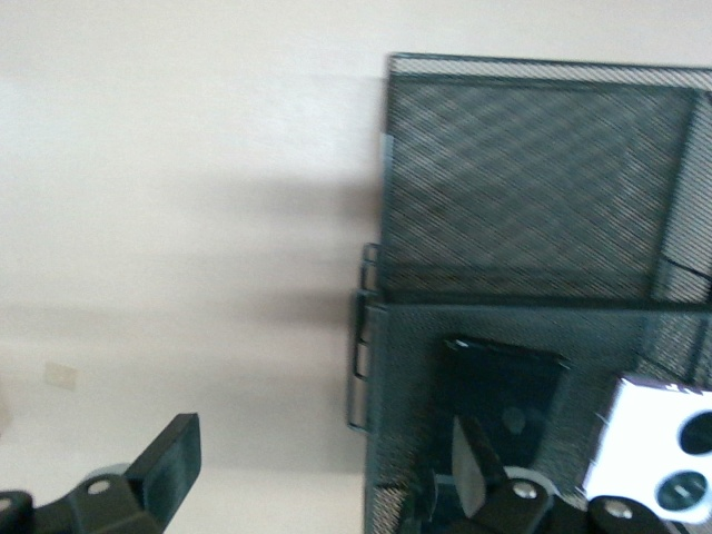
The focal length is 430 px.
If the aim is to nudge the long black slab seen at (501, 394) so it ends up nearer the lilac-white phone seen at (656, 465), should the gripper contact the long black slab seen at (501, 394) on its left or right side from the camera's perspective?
left
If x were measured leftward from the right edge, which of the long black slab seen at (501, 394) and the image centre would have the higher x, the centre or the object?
the centre
